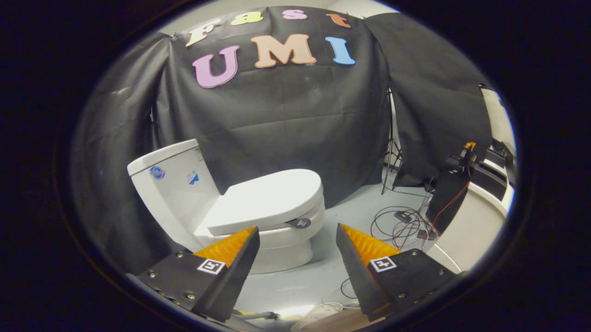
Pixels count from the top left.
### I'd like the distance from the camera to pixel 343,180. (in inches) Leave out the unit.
39.4

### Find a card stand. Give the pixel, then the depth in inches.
No card stand in view

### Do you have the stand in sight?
Yes

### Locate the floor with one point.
323,272

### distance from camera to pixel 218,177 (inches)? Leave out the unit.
32.0

